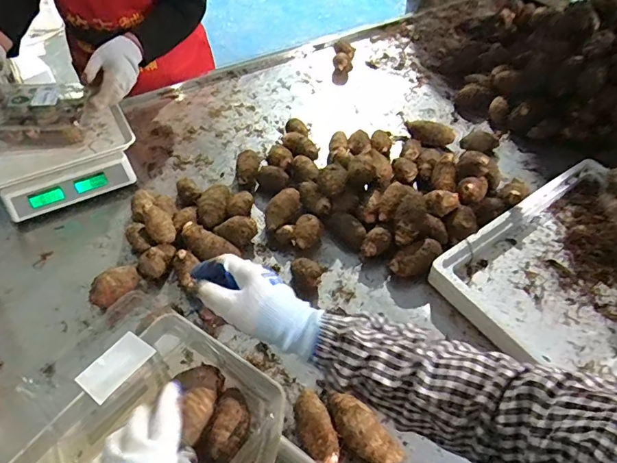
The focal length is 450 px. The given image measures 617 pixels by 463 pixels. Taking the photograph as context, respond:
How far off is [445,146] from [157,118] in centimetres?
68.7

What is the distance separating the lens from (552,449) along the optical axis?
31.3 cm

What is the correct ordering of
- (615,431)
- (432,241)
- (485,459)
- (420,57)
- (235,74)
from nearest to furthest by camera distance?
(615,431), (485,459), (432,241), (235,74), (420,57)

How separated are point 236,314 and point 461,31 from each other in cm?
125.1

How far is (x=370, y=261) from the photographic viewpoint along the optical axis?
787 mm

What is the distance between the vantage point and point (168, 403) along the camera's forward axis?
1.335 ft

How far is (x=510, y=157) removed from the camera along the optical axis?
102.0cm

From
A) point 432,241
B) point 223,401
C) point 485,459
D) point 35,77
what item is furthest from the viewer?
point 35,77

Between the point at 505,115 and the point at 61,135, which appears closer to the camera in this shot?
the point at 61,135

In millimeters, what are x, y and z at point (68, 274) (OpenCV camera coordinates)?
(-416, 75, 774)

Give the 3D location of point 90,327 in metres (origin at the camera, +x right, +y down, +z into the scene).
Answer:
(-0.343, 0.151, 0.703)

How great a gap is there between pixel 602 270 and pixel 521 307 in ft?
0.579

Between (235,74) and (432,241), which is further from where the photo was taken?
(235,74)

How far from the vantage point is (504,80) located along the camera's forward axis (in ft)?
3.643

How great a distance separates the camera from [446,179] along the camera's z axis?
888 millimetres

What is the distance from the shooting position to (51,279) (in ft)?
2.495

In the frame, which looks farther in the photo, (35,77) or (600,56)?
(35,77)

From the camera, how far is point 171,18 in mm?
1054

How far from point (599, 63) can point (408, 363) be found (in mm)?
833

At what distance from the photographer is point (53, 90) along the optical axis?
835mm

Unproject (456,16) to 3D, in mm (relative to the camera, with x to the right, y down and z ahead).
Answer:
(452, -657, 1362)

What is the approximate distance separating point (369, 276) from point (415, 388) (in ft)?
1.299

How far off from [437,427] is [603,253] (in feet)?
1.909
